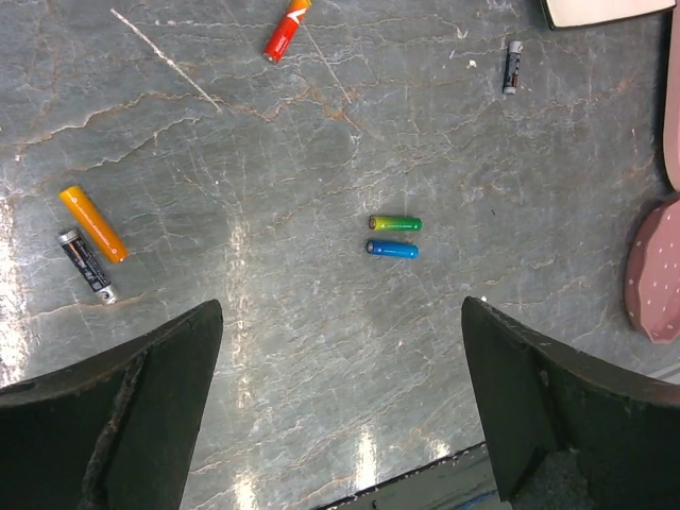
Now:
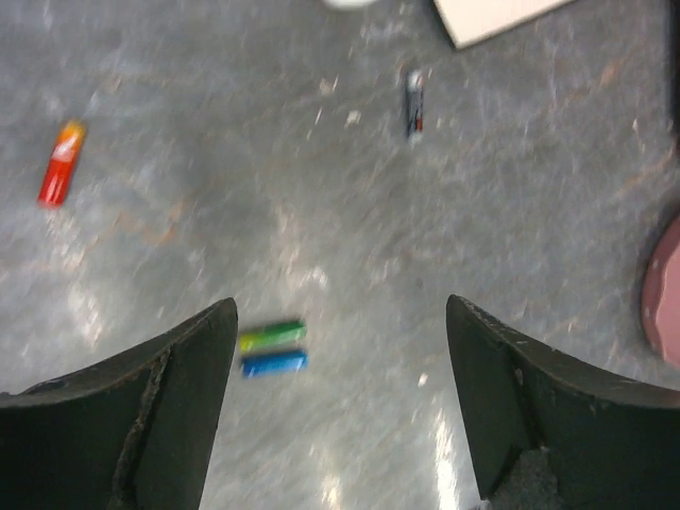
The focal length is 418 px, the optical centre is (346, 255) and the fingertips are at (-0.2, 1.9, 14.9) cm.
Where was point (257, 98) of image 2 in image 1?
[417, 26]
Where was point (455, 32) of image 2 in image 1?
[552, 16]
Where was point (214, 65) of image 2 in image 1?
out of view
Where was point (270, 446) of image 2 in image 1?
[371, 331]
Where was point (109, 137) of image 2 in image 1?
[319, 19]
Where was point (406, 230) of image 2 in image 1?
[491, 165]
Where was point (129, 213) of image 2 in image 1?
[317, 86]
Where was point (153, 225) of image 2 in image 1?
[332, 102]
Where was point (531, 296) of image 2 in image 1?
[559, 249]
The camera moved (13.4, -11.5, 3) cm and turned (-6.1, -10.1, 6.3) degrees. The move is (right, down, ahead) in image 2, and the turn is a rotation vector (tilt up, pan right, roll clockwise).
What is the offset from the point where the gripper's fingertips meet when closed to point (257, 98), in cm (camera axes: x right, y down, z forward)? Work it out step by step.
In image 1: (417, 26)
Lens distortion: small
With the camera's turn undone = (417, 26) rotated by (6.1, 10.1, -6.3) degrees = (472, -59)
Disparity in x = 472 - 257 = 215 px
Pixels from centre = 472 - 346 = 126 px
Depth = (focal length × move right - pixels from centre × move ahead) / disparity = (418 × 13.4 - 126 × 3) / 215 = (5601.2 - 378) / 215 = 5223.2 / 215 = 24.3 cm
Right of the camera = (x - centre x) × depth / focal length = (257 - 346) × 24.3 / 418 = -5.2 cm
Down from the camera = (y - centre y) × depth / focal length = (98 - 255) × 24.3 / 418 = -9.1 cm
From the fingertips = (right, down, depth) - fingertips = (-5.2, -9.1, 24.3) - (-0.2, 1.9, 14.9) = (-5.0, -11.0, 9.4) cm
Would the fingertips close on that exact spot? no
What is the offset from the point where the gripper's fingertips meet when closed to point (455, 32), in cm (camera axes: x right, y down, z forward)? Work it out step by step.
In image 1: (552, 16)
Lens distortion: small
With the camera's turn undone = (552, 16) rotated by (6.1, 10.1, -6.3) degrees = (638, -110)
Disparity in x = 638 - 455 = 183 px
Pixels from centre = 638 - 346 = 292 px
Depth = (focal length × move right - pixels from centre × move ahead) / disparity = (418 × 13.4 - 292 × 3) / 183 = (5601.2 - 876) / 183 = 4725.2 / 183 = 25.8 cm
Right of the camera ≈ 6.8 cm
Down from the camera ≈ -14.0 cm
From the fingertips = (right, down, depth) - fingertips = (6.8, -14.0, 25.8) - (-0.2, 1.9, 14.9) = (7.0, -15.9, 10.9) cm
Would the fingertips close on that exact spot? no
